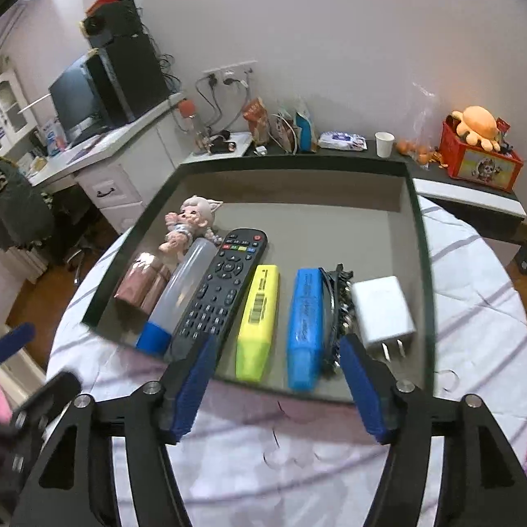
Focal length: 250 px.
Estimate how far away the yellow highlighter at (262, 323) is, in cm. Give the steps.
Physical size ≈ 2.6 cm
Edge pixels: (242, 320), (274, 325)
Apparent size = √((274 − 242)² + (325 − 320)²) = 32 px
Depth = focal length × physical size / apparent size = 250 × 2.6 / 32 = 20.3 cm
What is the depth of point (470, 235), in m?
0.226
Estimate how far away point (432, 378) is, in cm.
11.5
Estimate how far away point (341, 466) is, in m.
0.138
